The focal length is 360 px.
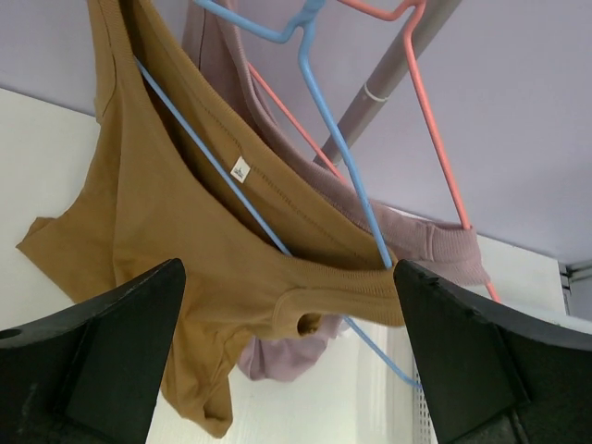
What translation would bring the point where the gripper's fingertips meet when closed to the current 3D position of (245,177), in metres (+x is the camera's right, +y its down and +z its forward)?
(-0.033, -0.051, 0.091)

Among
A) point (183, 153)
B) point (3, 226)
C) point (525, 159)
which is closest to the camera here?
point (183, 153)

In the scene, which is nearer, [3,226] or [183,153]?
[183,153]

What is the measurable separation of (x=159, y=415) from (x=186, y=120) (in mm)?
377

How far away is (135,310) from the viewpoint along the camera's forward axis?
0.11m

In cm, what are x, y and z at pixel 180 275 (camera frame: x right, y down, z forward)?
(-4.8, 2.1, 15.0)

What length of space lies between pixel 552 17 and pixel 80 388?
17.33 inches

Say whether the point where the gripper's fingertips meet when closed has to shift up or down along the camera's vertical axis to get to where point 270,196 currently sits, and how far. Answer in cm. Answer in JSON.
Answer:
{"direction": "up", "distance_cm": 3.8}

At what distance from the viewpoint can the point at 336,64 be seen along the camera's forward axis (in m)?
0.41

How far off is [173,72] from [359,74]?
0.25m

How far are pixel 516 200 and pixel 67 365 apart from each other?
678mm

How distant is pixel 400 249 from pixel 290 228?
0.07 m

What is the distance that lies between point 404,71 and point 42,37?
459mm

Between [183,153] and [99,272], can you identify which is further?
[99,272]

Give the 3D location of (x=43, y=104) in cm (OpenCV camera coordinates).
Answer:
(-39.2, -18.5, 54.9)

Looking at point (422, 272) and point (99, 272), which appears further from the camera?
point (99, 272)

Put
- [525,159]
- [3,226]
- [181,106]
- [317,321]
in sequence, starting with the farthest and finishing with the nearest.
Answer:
[525,159] > [3,226] > [317,321] > [181,106]

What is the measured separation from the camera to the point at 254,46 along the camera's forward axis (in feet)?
1.31

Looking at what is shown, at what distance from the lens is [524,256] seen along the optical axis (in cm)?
75.1

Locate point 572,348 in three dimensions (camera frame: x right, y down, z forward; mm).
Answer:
(48, 21, 62)

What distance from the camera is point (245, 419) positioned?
47.1 cm

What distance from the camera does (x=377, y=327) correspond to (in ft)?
1.91

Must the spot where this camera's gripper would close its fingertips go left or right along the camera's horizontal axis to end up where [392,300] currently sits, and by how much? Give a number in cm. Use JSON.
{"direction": "right", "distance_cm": 5.5}

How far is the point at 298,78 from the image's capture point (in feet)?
1.42

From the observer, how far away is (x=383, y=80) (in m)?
0.25

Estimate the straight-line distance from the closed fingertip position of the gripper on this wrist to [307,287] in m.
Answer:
0.10

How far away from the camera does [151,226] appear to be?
0.40 m
